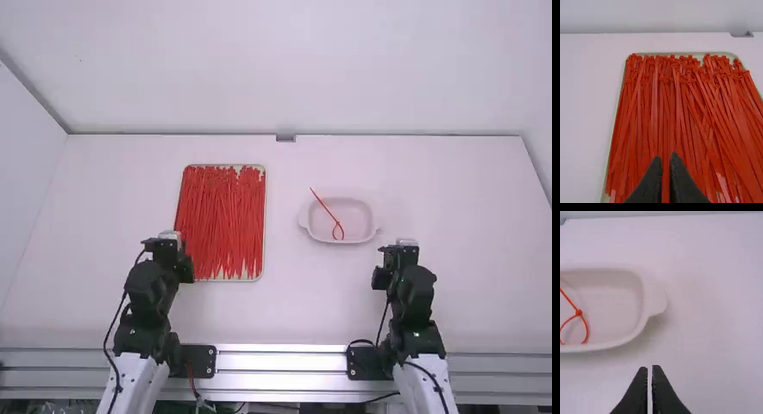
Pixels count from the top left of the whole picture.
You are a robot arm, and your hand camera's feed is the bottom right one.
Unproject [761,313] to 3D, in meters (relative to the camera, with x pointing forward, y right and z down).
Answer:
(0.259, 0.151, 0.001)

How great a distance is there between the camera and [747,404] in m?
0.183

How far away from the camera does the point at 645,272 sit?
30.7 centimetres

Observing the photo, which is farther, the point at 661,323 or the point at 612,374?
the point at 661,323

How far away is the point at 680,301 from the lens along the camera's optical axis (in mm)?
266

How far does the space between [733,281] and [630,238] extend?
0.240m

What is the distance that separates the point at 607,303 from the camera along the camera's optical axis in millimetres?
255

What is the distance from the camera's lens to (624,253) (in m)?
0.340

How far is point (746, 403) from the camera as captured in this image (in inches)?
7.21

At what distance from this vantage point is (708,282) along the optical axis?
0.970 feet

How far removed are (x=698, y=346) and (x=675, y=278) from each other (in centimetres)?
13.5

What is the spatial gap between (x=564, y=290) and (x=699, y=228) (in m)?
0.337

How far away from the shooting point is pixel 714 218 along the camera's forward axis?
0.446 metres

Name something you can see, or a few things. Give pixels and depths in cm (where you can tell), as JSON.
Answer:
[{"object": "looped red cable tie", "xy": [578, 312]}, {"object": "white two-handled dish", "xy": [657, 302], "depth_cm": 22.5}]

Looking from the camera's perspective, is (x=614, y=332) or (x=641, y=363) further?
(x=614, y=332)

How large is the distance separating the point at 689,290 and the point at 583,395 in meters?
0.213

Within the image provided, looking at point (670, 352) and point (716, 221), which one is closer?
point (670, 352)

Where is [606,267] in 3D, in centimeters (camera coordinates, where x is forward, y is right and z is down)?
(25.4, -8.6, -7.0)
